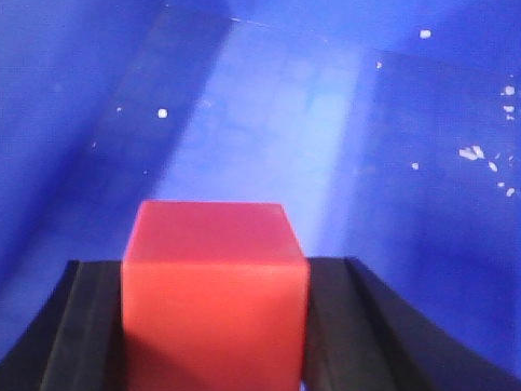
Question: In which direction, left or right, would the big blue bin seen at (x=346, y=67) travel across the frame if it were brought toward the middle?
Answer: left

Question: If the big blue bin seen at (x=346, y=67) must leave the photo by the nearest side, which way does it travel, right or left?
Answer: right

